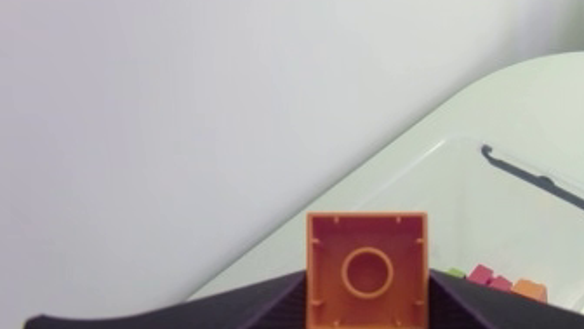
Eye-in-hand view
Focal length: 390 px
does the spot at pixel <324, 328> exceed 7 inches in distance from the camera
Answer yes or no. -> No.
So is the spot at pixel <551, 188> further from the camera than 26 inches, would you say? Answer yes or no. -> No.
Which object, the spot at pixel <58, 7> or the spot at pixel <204, 223>, has more distance to the camera? -> spot at pixel <204, 223>
Between the spot at pixel <397, 321> and the spot at pixel <459, 141>, which is further from where the shot was taken? -> spot at pixel <459, 141>
what is distance between the spot at pixel <298, 94> and the spot at pixel <459, 141>
(in inches) Leave out the unit. -> 10.0
Give an estimate of the distance between the spot at pixel <551, 188> and the spot at pixel <397, 321>. (in inches) Leave out the unit. -> 9.6
